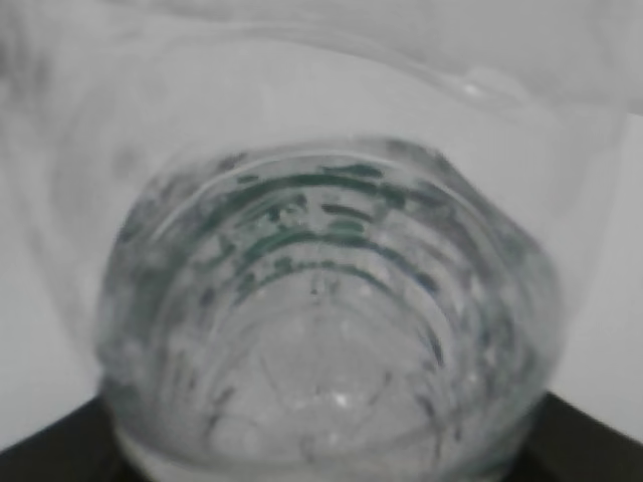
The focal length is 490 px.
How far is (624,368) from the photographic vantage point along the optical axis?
19.4 centimetres

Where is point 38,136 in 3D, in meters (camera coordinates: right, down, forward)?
(-0.195, -0.060, 0.340)

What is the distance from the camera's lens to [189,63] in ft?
1.472

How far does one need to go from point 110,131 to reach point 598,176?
0.319 meters

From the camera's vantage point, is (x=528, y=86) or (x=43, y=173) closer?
(x=43, y=173)

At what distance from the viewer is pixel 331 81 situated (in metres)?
0.413

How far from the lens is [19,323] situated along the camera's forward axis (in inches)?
8.39

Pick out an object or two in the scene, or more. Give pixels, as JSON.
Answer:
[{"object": "water", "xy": [322, 341]}]

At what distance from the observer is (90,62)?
0.442 m

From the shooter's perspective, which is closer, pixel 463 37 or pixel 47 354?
pixel 47 354

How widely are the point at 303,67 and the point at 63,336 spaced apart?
1.009 ft

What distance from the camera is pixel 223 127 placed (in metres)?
0.350

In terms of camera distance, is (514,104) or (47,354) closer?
(47,354)

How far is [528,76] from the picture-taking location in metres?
0.392

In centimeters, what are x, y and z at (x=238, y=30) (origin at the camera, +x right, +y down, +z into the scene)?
(-8.6, -19.5, 50.3)

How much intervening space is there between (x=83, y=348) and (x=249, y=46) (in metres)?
0.351

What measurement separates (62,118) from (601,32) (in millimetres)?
387

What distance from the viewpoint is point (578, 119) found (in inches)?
14.00
